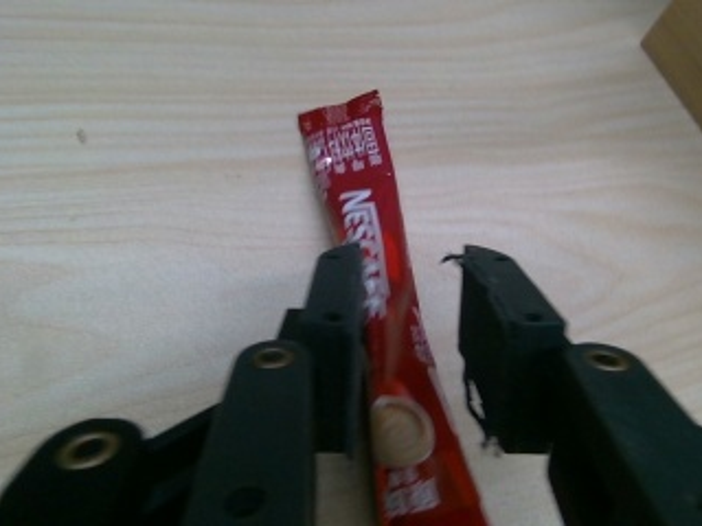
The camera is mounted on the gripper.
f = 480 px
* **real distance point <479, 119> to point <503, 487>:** 12.0cm.
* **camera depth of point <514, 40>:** 19.5cm.
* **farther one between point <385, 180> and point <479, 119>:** Point <479, 119>.
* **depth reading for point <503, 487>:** 11.0cm.
